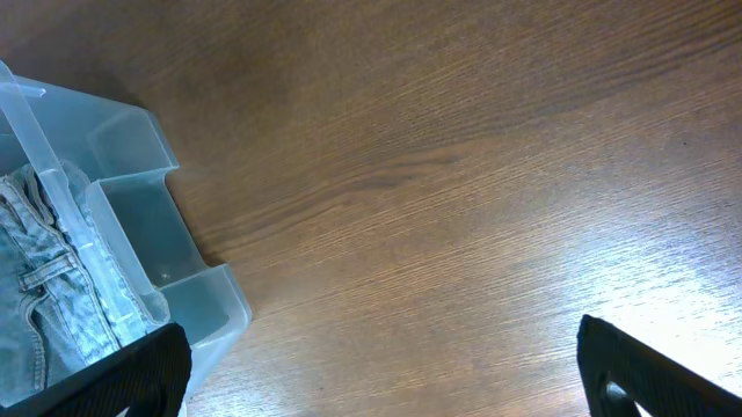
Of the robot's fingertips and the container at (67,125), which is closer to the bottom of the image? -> The robot's fingertips are nearer the bottom of the image than the container at (67,125).
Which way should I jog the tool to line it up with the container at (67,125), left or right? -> Easy: left.
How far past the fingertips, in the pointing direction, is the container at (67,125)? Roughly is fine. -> Looks like 24 cm.
